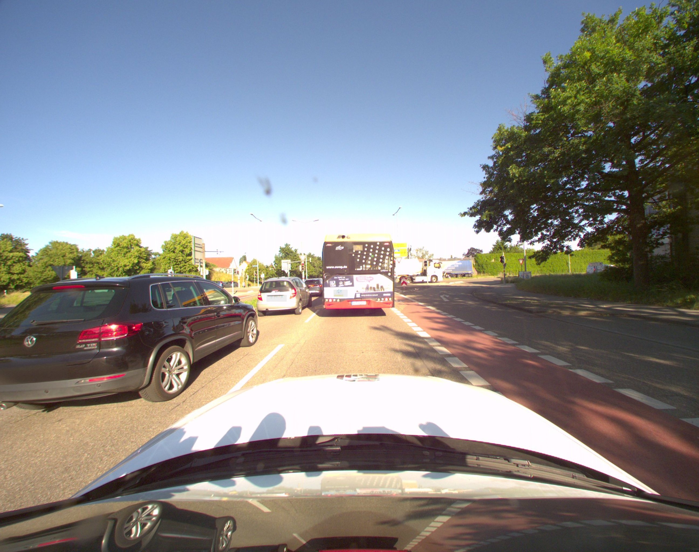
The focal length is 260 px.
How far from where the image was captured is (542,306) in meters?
10.6

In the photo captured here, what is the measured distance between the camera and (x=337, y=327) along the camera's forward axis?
303 inches

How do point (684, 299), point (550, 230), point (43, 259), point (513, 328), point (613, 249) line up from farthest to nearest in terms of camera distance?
point (43, 259), point (613, 249), point (550, 230), point (684, 299), point (513, 328)

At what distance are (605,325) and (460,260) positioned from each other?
49257 millimetres

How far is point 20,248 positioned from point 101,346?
301 ft

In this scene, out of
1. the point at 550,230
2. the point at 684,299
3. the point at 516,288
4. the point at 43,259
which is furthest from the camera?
the point at 43,259

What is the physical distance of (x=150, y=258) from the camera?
223ft

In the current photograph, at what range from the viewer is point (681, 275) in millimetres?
10882

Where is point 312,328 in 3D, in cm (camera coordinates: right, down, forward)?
(-122, 156, 758)

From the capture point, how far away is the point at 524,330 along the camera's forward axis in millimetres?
6950

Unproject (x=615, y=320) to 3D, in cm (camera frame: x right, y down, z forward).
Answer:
(773, 135, 775)

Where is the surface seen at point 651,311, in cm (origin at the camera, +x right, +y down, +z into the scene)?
(951, 117, 838)

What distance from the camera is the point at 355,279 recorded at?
916cm

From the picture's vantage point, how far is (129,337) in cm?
293

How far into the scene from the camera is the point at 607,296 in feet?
38.1

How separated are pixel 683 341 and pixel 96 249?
85.0 m

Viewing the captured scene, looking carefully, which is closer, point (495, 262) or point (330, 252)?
point (330, 252)

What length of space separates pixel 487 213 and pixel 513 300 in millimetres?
4348

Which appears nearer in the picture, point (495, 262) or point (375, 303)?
point (375, 303)

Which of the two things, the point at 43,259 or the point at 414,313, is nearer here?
the point at 414,313

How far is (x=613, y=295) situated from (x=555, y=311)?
456cm

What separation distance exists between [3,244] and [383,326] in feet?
286

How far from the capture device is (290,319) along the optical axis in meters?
9.60
